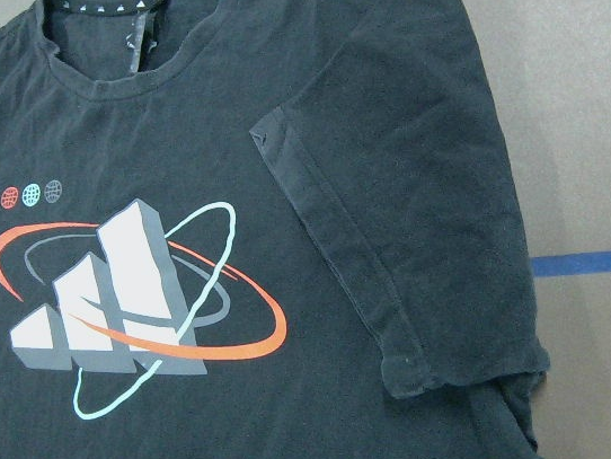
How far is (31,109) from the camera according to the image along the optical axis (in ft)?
1.385

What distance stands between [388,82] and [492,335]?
0.467 ft

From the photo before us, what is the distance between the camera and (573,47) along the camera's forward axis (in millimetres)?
266

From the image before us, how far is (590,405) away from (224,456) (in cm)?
18.9

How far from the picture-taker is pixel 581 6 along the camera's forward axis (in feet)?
0.882

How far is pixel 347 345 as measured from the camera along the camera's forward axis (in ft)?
0.901

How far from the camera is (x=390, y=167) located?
0.278 metres

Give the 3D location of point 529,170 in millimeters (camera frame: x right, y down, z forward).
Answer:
(113, -30, 260)

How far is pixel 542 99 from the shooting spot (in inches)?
10.45

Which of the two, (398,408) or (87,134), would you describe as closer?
(398,408)

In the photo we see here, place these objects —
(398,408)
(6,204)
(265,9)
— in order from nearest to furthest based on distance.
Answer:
(398,408) < (265,9) < (6,204)

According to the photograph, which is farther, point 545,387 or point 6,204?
point 6,204

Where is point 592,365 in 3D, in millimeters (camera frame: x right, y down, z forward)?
(129, 61, 229)

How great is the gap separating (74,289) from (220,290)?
118 mm

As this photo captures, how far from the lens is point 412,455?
0.816 feet

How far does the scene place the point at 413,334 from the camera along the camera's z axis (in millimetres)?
247

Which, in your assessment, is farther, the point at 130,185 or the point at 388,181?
the point at 130,185

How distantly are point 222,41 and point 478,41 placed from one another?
168 millimetres

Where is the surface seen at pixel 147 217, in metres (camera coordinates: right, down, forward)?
(-0.105, -0.008, 0.351)

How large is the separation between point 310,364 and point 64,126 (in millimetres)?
267

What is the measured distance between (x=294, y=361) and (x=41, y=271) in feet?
0.696

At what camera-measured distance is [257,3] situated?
0.351 meters

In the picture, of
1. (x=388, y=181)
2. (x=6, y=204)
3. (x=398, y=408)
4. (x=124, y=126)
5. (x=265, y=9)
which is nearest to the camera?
(x=398, y=408)
